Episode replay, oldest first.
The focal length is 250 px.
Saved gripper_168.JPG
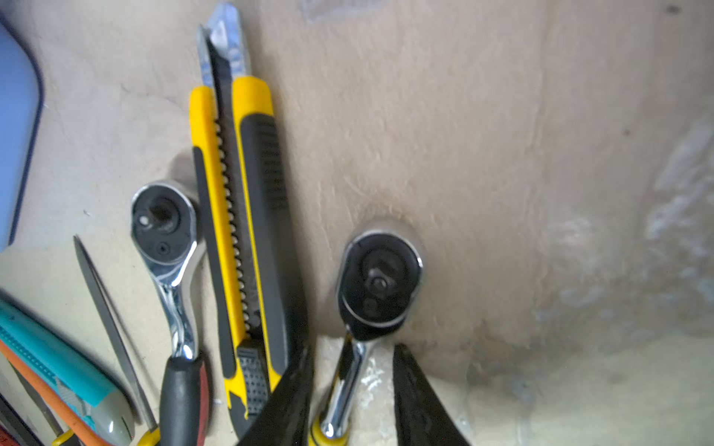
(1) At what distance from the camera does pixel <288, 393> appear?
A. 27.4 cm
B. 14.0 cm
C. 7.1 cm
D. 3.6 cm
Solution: C. 7.1 cm
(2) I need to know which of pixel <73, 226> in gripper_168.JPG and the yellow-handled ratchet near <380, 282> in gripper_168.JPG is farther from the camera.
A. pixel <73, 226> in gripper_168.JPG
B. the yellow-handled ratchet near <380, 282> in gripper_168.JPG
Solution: A. pixel <73, 226> in gripper_168.JPG
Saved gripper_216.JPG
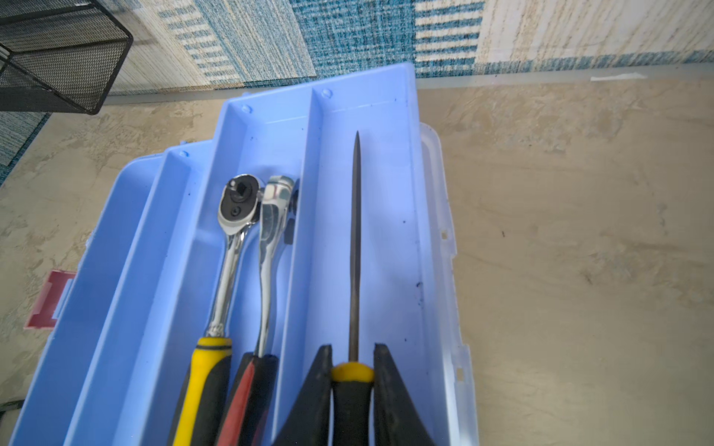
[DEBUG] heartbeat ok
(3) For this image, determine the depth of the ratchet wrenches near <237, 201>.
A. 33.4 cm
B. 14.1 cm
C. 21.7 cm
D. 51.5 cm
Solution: B. 14.1 cm
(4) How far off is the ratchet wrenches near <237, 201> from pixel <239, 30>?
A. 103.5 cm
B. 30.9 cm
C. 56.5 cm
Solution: B. 30.9 cm
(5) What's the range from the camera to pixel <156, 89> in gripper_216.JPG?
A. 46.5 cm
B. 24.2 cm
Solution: A. 46.5 cm
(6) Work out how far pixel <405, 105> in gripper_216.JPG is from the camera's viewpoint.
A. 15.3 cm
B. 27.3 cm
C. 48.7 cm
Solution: A. 15.3 cm
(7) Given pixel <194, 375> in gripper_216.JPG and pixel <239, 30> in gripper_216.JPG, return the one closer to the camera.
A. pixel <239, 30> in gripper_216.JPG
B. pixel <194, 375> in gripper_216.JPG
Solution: B. pixel <194, 375> in gripper_216.JPG
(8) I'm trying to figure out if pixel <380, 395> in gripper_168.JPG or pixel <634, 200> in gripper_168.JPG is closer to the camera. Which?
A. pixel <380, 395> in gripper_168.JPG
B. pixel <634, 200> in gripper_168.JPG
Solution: B. pixel <634, 200> in gripper_168.JPG
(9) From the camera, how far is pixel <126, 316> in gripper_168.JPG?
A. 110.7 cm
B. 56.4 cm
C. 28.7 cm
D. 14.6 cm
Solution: D. 14.6 cm
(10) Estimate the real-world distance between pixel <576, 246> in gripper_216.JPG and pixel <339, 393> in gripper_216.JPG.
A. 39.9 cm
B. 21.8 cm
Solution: B. 21.8 cm
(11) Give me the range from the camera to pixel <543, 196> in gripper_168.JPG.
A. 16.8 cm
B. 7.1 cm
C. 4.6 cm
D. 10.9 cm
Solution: B. 7.1 cm
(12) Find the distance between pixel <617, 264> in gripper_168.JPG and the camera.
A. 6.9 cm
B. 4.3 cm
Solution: A. 6.9 cm
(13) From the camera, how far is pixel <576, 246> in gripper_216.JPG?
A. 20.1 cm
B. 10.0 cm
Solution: A. 20.1 cm
